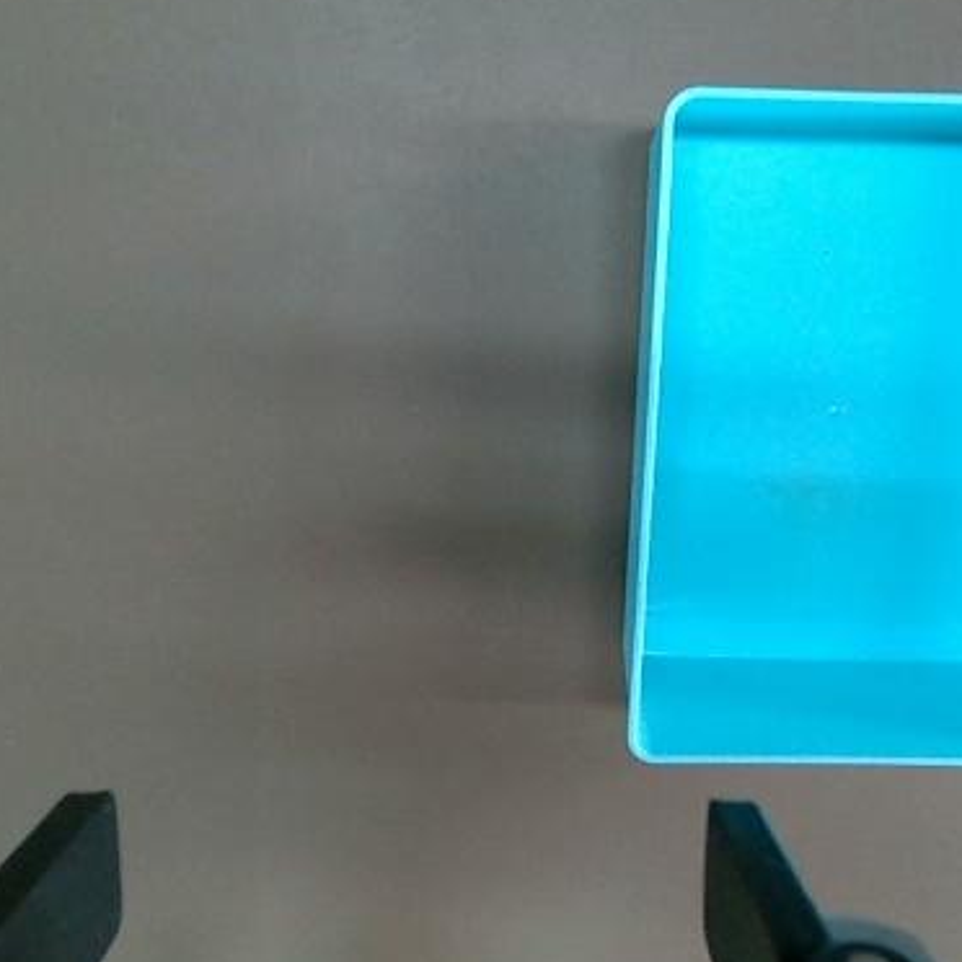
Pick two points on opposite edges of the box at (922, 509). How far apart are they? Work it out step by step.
Real span ~ 32.2 cm
Opposite edges: (912, 763), (939, 96)
Span in the image = sqrt((939 - 912)**2 + (763 - 96)**2) = 668 px
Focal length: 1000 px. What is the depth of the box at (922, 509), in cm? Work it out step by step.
Distance from the camera = focal length * real span / span in the image = 1000 * 32.2 / 668 = 48.2 cm
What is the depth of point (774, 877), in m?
0.12
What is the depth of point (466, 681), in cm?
60.3
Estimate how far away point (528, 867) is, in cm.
63.3
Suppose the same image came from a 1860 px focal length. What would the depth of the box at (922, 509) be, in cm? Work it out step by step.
Distance from the camera = focal length * real span / span in the image = 1860 * 32.2 / 668 = 89.7 cm
